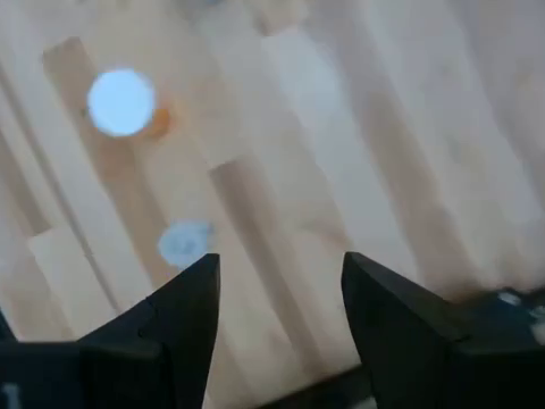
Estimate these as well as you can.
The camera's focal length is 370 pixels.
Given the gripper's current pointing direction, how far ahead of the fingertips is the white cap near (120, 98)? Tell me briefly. About 166 millimetres.
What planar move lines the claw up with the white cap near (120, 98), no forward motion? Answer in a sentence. Move the gripper 97 millimetres to the left and 37 millimetres up.
